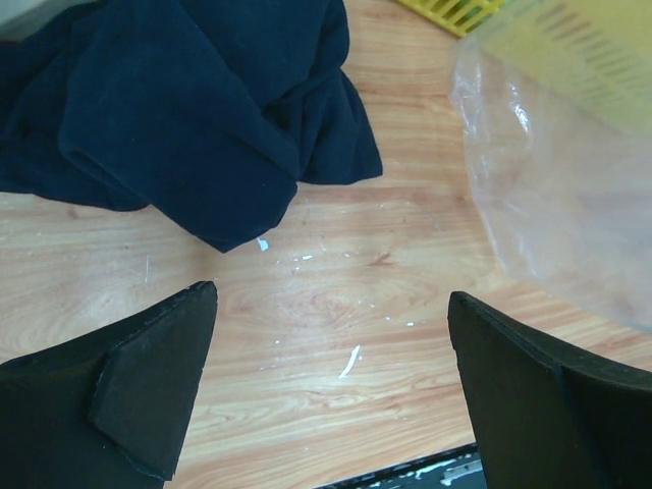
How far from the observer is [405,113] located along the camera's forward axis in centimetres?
39.3

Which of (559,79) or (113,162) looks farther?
(559,79)

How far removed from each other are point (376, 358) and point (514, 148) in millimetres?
278

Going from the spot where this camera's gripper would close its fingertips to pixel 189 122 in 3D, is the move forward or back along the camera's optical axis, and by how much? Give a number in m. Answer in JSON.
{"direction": "forward", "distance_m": 0.072}

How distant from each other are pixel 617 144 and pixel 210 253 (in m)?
0.52

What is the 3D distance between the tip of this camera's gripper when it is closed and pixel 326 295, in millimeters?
217

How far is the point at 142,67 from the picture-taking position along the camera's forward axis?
0.648ft

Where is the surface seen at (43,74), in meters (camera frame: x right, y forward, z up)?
(-0.173, 0.235, 0.104)

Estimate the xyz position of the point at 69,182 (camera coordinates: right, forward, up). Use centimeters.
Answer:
(-17.4, 26.1, 4.3)

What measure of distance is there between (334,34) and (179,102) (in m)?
0.15

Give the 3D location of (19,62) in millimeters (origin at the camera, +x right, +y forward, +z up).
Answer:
(-187, 236, 111)

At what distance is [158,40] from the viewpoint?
0.659ft

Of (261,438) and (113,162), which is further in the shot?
(261,438)

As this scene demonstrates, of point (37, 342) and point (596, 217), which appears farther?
point (596, 217)

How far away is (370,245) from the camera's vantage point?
14.97 inches

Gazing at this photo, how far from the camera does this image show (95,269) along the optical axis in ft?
0.98

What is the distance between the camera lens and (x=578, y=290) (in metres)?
0.48

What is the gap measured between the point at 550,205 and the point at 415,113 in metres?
0.20

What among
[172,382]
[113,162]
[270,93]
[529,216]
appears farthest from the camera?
[529,216]

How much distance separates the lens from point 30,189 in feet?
0.87

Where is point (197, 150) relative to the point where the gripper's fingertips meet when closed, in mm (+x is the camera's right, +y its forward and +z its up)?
(-80, 87, 77)

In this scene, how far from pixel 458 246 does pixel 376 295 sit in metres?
0.11

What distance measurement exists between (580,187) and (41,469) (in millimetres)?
551

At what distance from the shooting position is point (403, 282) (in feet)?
1.29

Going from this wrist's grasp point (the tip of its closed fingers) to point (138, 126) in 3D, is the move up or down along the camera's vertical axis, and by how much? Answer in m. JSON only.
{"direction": "up", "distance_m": 0.081}

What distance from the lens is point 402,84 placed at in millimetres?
392

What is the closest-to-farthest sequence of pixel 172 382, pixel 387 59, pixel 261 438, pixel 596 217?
pixel 172 382 < pixel 261 438 < pixel 387 59 < pixel 596 217
